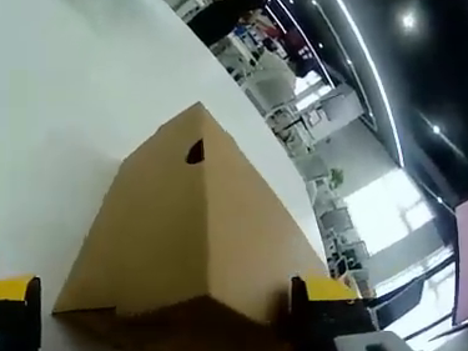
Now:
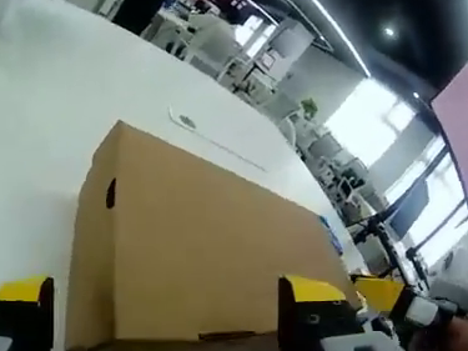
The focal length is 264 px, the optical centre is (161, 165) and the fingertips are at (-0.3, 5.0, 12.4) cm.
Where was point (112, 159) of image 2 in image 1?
[195, 126]
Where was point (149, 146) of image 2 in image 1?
[219, 136]
